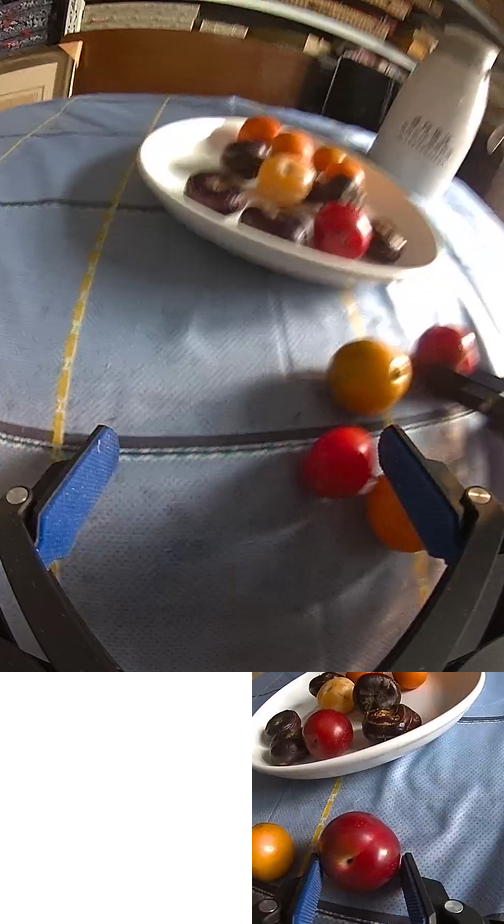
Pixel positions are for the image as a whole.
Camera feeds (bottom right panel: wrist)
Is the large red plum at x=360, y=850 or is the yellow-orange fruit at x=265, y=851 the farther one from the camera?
the yellow-orange fruit
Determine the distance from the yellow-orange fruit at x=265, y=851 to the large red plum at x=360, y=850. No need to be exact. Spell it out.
sixty millimetres
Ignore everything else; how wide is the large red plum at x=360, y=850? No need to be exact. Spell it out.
forty-one millimetres
